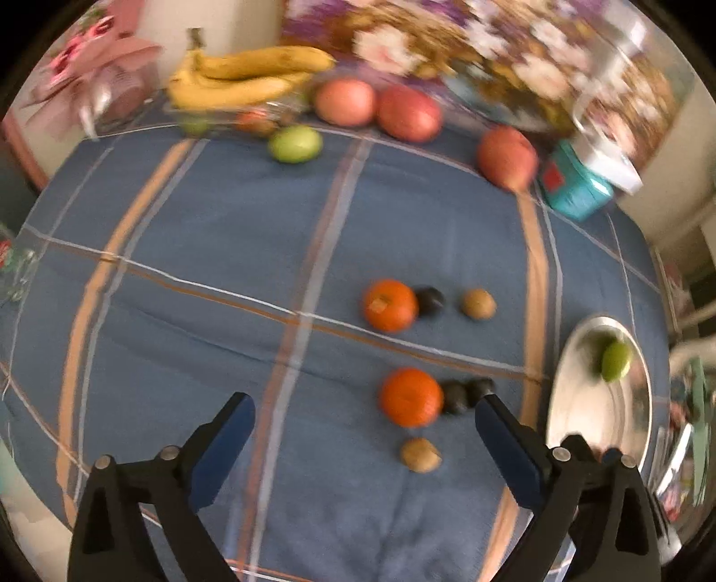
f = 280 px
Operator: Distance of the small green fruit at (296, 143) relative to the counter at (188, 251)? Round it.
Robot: 14 centimetres
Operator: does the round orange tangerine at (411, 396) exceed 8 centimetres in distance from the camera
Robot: Yes
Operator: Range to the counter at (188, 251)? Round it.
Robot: 20 centimetres
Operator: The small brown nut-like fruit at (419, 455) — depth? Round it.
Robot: 16 centimetres
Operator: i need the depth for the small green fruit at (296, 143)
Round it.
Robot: 22 centimetres
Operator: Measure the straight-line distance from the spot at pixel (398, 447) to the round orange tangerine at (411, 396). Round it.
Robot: 5 centimetres
